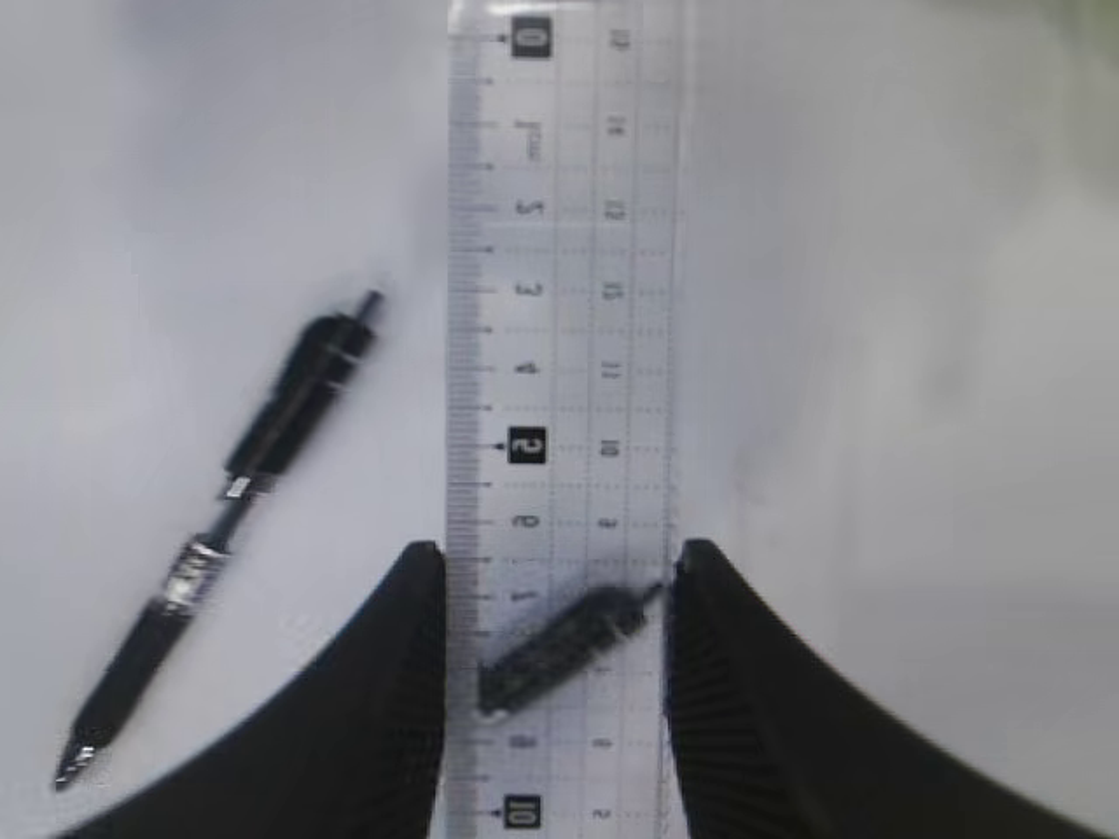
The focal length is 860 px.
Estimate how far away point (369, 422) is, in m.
0.225
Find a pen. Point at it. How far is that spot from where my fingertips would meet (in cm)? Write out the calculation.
Where the fingertips would meet: at (554, 566), depth ≈ 12.1 cm
Pen: at (229, 526), depth ≈ 21.5 cm
Ahead = object depth - fingertip depth = 21.5 - 12.1 = 9.4 cm
Right of the fingertips ≈ -8.2 cm
Down from the fingertips ≈ 1.0 cm
Distance = √(ahead² + right² + down²) = √(9.4² + (-8.2)² + 1.0²) = 12.5 cm
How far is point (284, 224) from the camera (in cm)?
22.0
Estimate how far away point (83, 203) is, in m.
0.216
